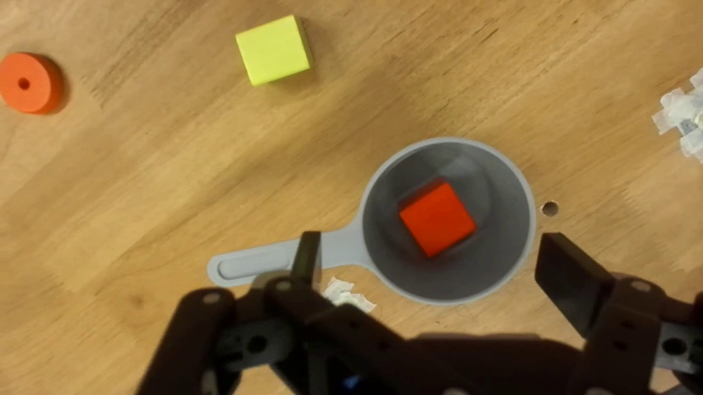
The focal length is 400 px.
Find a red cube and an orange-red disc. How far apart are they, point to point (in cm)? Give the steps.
Red cube: at (437, 219), depth ≈ 22.8 cm
Orange-red disc: at (34, 91), depth ≈ 24.8 cm
Difference in the image plane ≈ 25.6 cm
Depth difference = 24.8 − 22.8 = 2.0 cm
Distance = √(difference in the image plane² + depth difference²) = √(25.6² + 2.0²) = 25.7 cm
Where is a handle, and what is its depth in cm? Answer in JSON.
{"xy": [247, 266], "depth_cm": 21.3}
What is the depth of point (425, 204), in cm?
22.6
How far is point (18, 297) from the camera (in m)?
0.290
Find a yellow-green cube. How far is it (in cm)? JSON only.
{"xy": [275, 51], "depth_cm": 21.6}
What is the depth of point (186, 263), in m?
0.276
